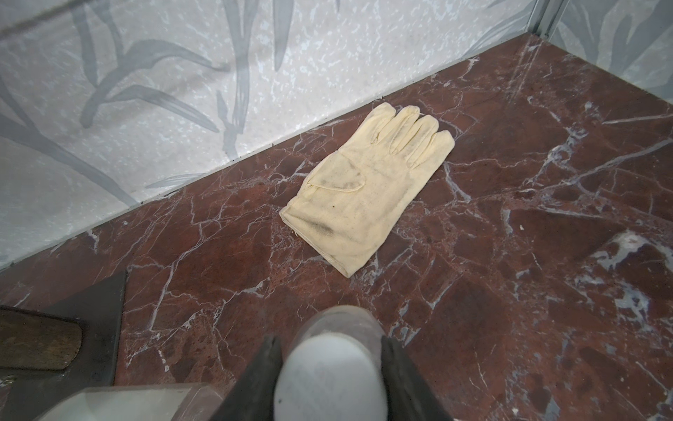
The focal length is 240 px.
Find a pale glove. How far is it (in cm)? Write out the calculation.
Position in the image: (356, 193)
Edges: (312, 246), (425, 115)
Apparent size = √((425 − 312)² + (246 − 115)²) = 173 px
True size ≈ 24.3 cm
Distance = focal length × true size ÷ apparent size = 240 × 24.3 ÷ 173 = 33.7 cm
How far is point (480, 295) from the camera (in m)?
0.233
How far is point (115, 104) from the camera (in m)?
0.326
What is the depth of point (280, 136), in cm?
43.7
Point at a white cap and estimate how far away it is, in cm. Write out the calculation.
Position in the image: (314, 391)
Edges: (279, 376), (381, 376)
Apparent size = 381 − 279 = 102 px
True size ≈ 3.5 cm
Distance = focal length × true size ÷ apparent size = 240 × 3.5 ÷ 102 = 8.2 cm
